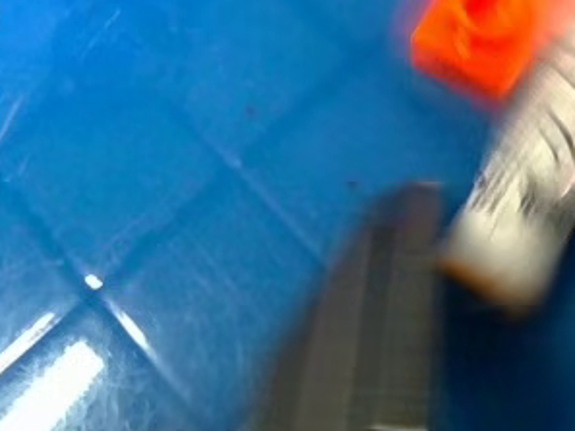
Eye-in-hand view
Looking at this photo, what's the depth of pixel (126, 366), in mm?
111 mm
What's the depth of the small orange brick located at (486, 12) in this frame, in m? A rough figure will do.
0.11 m
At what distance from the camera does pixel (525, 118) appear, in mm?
99 mm
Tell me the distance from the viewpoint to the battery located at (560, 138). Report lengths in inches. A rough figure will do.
4 in
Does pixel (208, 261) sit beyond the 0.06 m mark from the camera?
yes
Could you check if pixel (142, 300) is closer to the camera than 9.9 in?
yes
